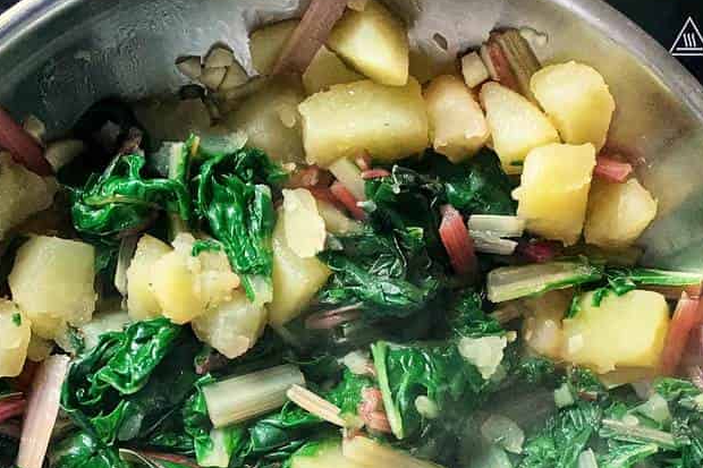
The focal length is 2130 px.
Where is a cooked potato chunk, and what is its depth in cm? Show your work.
Pixel: (364, 122)
Edge pixels: (305, 127), (425, 117)
Size in the image = sqrt((425 - 305)**2 + (127 - 117)**2) = 120 px
Physical size ~ 3.2 cm
Distance = focal length * physical size / size in the image = 2130 * 3.2 / 120 = 56.8 cm
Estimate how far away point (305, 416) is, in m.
0.600
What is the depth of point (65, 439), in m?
0.598
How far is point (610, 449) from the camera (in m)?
0.591
